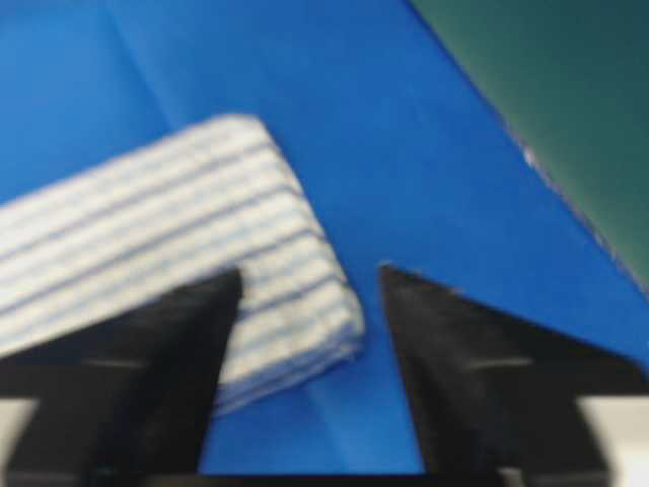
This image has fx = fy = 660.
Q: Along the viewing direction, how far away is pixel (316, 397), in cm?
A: 29.4
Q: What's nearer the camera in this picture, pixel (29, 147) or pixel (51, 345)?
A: pixel (51, 345)
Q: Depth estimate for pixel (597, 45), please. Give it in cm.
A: 38.9
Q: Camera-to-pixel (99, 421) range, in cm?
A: 7.8
